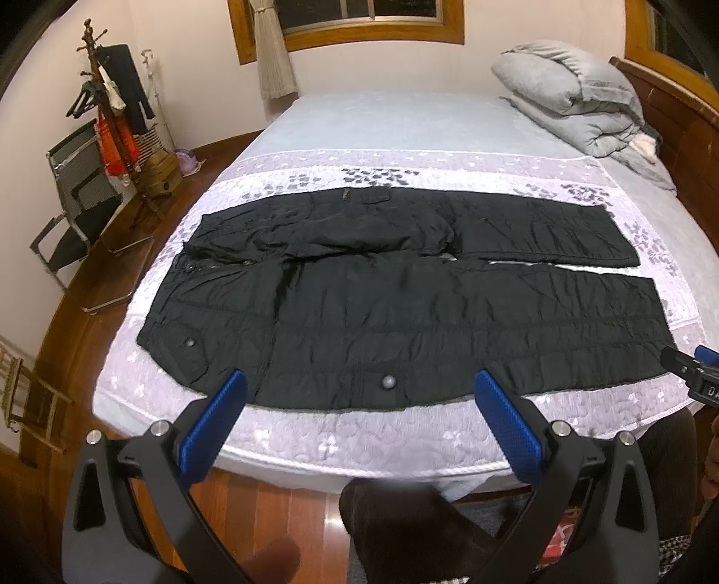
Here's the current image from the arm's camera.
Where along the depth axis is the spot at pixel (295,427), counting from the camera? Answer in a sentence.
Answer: The range from the camera to the spot at pixel (295,427) is 0.286 m.
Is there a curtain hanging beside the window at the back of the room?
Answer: Yes, there is.
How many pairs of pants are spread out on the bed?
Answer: There is one pair of pants spread out on the bed.
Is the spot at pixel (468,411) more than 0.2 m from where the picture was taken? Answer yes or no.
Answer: yes
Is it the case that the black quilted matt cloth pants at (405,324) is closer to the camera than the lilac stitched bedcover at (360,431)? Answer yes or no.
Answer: no
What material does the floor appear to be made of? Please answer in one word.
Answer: Wood
